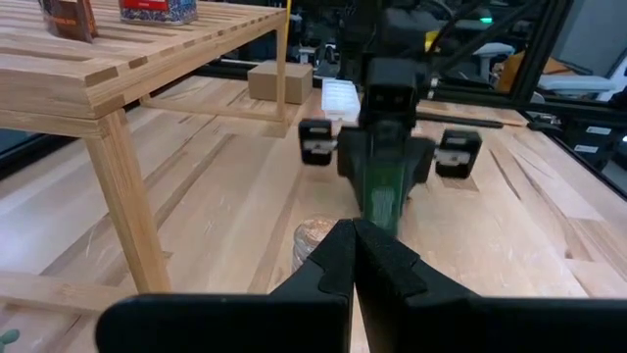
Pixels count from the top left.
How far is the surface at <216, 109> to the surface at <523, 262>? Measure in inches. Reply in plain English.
distance from the surface at <216, 109> to the surface at <523, 262> is roughly 18.7 inches
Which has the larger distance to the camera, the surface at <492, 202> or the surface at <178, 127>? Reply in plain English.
In this photo, of the surface at <492, 202> and the surface at <178, 127>, the more distant one is the surface at <178, 127>.
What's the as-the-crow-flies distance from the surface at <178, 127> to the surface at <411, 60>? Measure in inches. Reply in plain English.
The direct distance between the surface at <178, 127> and the surface at <411, 60> works out to 13.7 inches.
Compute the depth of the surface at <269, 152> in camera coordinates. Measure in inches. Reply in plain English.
The surface at <269, 152> sits 17.2 inches from the camera.
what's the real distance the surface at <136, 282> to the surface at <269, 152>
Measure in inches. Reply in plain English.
The straight-line distance between the surface at <136, 282> and the surface at <269, 152> is 10.7 inches.
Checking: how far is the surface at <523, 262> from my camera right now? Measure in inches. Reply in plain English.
The surface at <523, 262> appears at a camera distance of 11.5 inches.
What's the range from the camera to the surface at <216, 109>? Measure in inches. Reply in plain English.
The camera sees the surface at <216, 109> at a depth of 21.0 inches.
